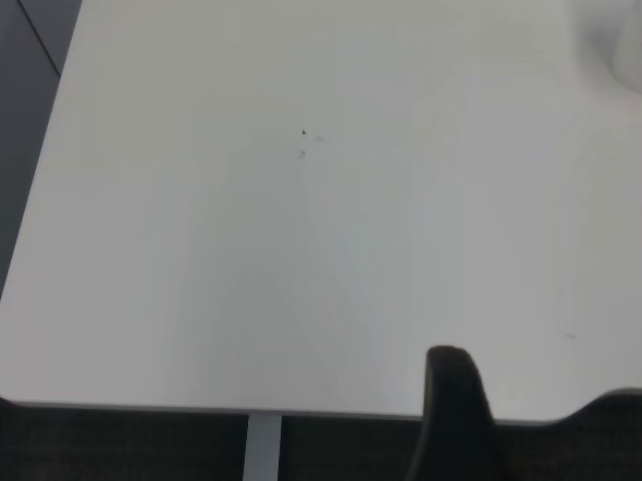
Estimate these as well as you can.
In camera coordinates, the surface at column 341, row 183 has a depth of 57 cm.
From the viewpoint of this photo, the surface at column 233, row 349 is 50 cm away.
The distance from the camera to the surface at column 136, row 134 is 59 cm.
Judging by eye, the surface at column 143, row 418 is 135 cm from the camera.
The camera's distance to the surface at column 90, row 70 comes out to 63 cm.
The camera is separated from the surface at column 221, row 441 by 132 cm.
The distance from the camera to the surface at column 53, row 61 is 114 cm.
